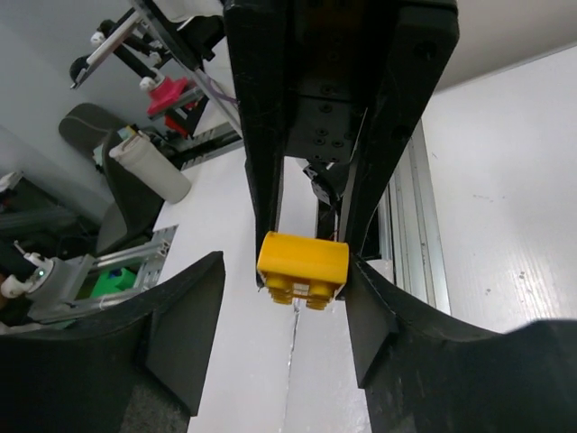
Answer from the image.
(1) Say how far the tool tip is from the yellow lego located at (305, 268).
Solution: About 27 millimeters straight-line.
